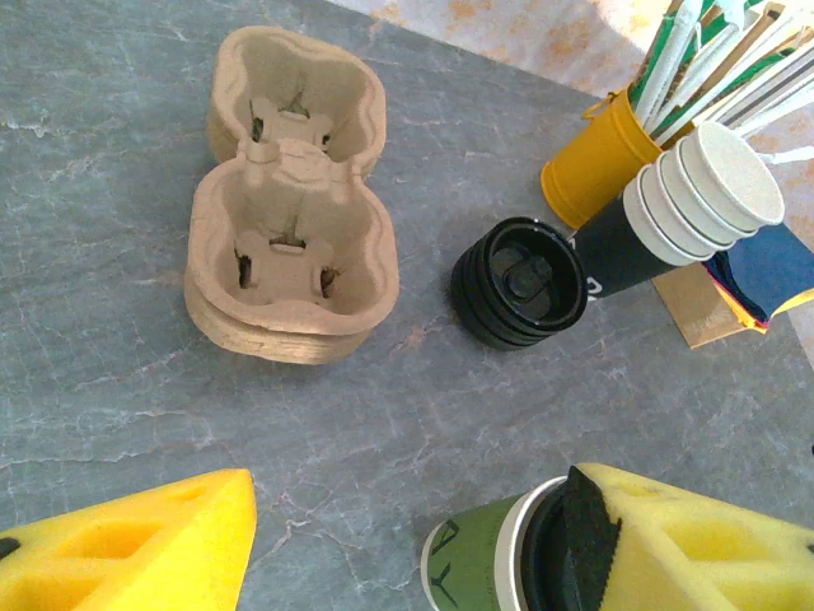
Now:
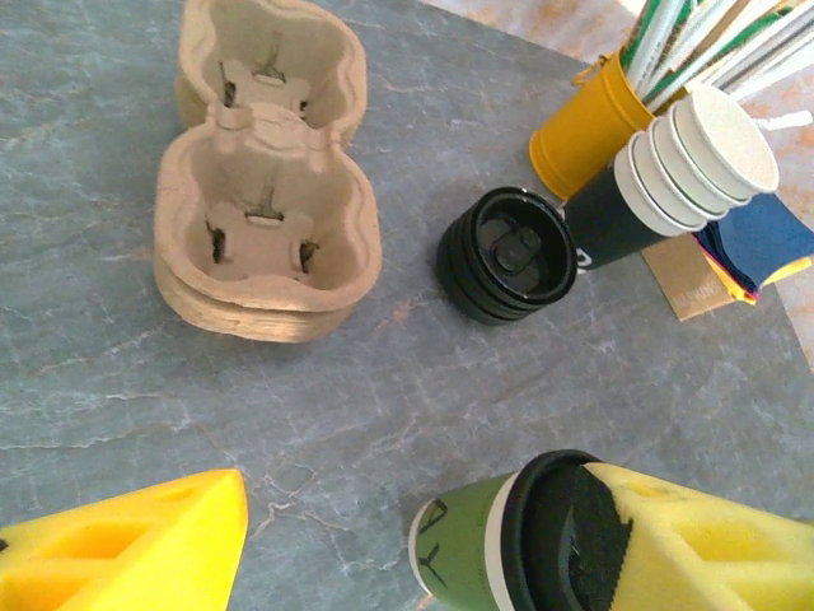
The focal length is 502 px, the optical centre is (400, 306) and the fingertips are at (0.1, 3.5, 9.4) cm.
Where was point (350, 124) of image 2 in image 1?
[370, 157]
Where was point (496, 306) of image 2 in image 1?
[508, 331]
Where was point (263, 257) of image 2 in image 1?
[286, 283]
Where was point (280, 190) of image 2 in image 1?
[303, 219]
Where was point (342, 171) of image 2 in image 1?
[362, 202]
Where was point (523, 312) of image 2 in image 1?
[534, 338]
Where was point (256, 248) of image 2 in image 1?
[279, 274]
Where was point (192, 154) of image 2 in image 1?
[224, 186]
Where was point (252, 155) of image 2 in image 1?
[278, 187]
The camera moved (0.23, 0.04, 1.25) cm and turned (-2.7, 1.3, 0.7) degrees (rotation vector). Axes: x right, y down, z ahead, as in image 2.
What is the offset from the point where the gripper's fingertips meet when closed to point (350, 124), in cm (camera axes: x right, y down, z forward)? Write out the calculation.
Match in image 1: (370, 157)
Lens distortion: small
Corrected for the turn = (370, 157) rotated by (2.7, -1.3, -0.7) degrees = (356, 131)
Disparity in y = 131 - 124 = 7 px, too small to triangulate
Depth by eye ≈ 29.2 cm
Right of the camera = (x - centre x) × depth / focal length = (350 - 400) × 29.2 / 502 = -2.9 cm
Down from the camera = (y - centre y) × depth / focal length = (124 - 306) × 29.2 / 502 = -10.6 cm
Offset = (right, down, depth) - fingertips = (-2.9, -10.6, 29.2) - (0.1, 3.5, 9.4) = (-3.0, -14.1, 19.8) cm
If I closed now, would that point be between the fingertips? no
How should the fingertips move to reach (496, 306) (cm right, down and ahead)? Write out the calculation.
Match in image 1: (508, 331)
Lens distortion: small
Corrected for the turn = (508, 331) rotated by (2.7, -1.3, -0.7) degrees = (496, 306)
Disparity in x = 496 - 496 = 0 px, too small to triangulate
Depth by eye ≈ 34.2 cm
Right of the camera = (x - centre x) × depth / focal length = (496 - 400) × 34.2 / 502 = 6.5 cm
Down from the camera = (y - centre y) × depth / focal length = (306 - 306) × 34.2 / 502 = 0.0 cm
Offset = (right, down, depth) - fingertips = (6.5, 0.0, 34.2) - (0.1, 3.5, 9.4) = (6.4, -3.5, 24.8) cm
If I closed now, would that point be between the fingertips? no
